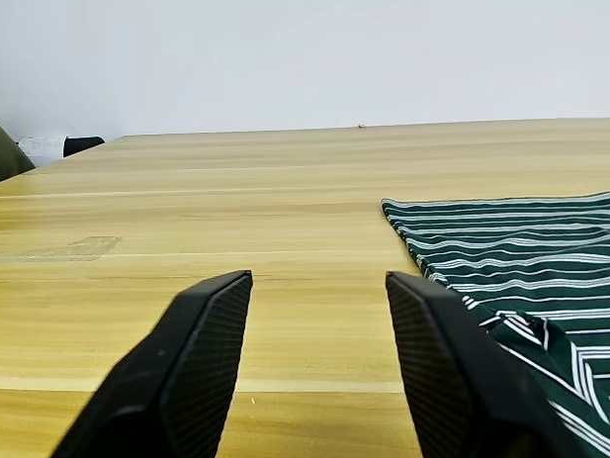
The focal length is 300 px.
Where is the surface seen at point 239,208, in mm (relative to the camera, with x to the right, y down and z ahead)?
(-92, -29, 425)

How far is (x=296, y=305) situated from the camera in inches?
9.81

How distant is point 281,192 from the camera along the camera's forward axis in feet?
1.532

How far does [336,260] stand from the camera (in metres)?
0.302

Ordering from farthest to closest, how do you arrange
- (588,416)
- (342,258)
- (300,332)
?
(342,258) > (300,332) > (588,416)

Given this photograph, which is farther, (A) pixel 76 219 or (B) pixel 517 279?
(A) pixel 76 219

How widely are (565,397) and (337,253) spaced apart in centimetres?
20.2

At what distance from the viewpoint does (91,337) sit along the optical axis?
8.93 inches

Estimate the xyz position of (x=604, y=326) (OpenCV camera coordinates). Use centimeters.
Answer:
(20.9, 6.8, 20.0)

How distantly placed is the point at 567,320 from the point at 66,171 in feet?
2.630

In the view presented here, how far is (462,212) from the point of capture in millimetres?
369

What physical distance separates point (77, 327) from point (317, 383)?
19.8 centimetres

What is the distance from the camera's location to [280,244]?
33.5 cm

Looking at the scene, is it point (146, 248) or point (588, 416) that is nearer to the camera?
point (588, 416)

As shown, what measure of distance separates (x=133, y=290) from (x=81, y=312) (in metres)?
0.042

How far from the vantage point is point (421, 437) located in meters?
0.068

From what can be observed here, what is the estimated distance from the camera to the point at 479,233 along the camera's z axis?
0.321m

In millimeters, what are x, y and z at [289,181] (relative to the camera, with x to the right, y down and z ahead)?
(-27, -79, 509)

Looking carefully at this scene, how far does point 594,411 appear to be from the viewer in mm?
149

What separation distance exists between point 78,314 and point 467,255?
0.353m

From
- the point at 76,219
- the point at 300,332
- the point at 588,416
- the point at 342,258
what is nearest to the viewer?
the point at 588,416

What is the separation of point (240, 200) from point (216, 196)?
0.047 metres

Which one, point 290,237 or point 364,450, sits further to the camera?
point 290,237
